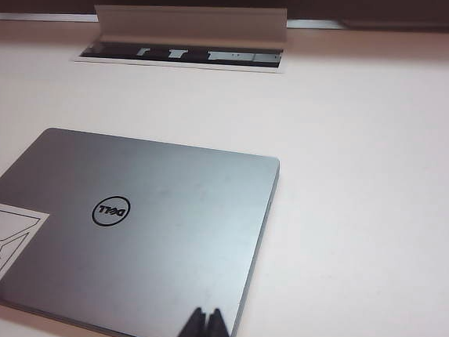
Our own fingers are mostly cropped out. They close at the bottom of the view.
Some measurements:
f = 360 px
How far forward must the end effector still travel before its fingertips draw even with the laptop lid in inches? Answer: 8 inches
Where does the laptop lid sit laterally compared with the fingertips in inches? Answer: left: 4 inches
